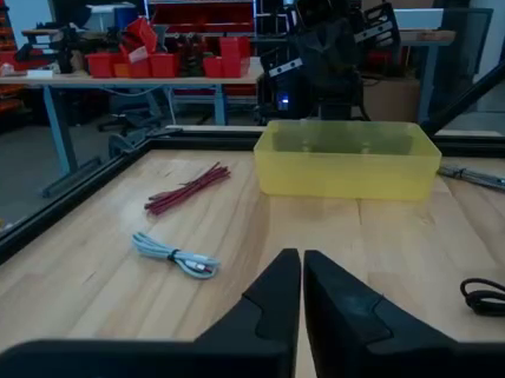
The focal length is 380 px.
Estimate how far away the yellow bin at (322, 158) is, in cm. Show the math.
Real span ≈ 24.6 cm
Opposite edges: (255, 157), (439, 162)
Apparent span = √((439 - 255)² + (162 - 157)²) = 184 px
Distance = focal length × real span / apparent span = 380 × 24.6 / 184 = 50.8 cm
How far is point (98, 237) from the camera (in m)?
0.458
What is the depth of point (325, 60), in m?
0.489
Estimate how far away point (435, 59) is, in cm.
209.5
